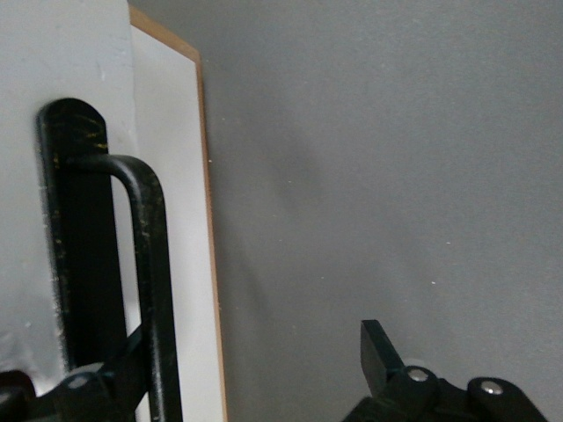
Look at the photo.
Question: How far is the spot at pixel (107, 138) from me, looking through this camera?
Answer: approx. 149 mm

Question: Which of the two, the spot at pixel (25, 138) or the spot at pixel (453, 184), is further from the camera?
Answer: the spot at pixel (453, 184)

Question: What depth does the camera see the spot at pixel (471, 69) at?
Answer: approx. 230 mm

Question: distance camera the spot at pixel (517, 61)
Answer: approx. 223 mm

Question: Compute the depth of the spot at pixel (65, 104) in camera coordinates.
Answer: approx. 131 mm

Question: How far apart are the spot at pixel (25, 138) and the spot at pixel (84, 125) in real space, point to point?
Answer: approx. 21 mm

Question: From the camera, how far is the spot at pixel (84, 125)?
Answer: approx. 137 mm

